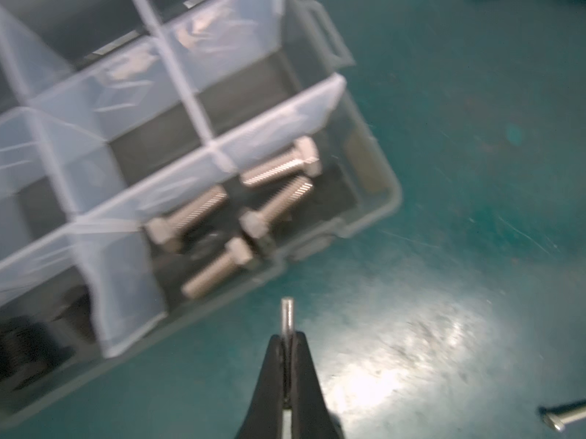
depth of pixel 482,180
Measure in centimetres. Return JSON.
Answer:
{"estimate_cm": 17.4}
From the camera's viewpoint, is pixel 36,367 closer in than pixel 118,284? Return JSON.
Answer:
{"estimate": false}
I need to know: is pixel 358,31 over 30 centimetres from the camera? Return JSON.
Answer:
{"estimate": false}
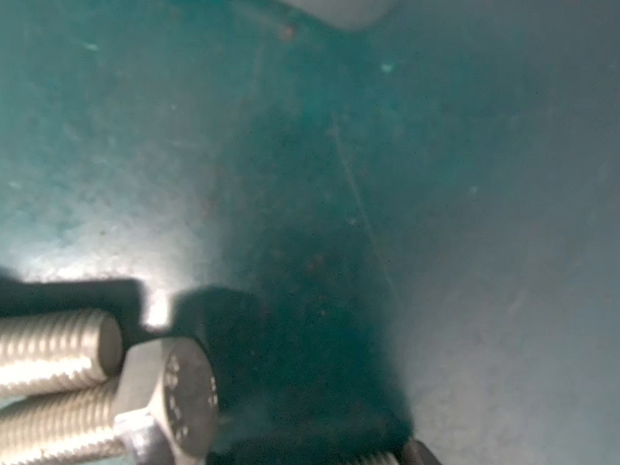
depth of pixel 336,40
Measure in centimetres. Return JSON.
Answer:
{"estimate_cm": 7.5}
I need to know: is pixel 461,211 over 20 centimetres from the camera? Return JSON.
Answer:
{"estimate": false}
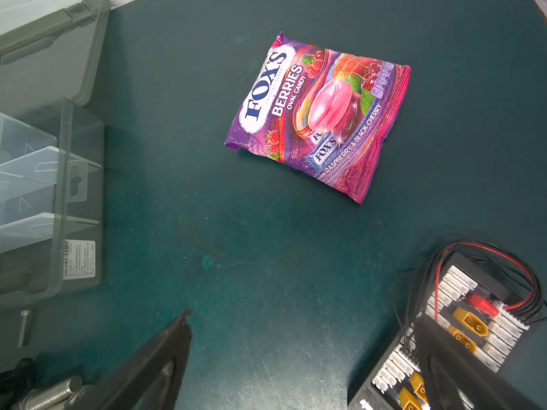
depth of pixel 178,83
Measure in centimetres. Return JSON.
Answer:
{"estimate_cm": 30.6}
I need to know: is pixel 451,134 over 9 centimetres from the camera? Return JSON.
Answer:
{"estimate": true}
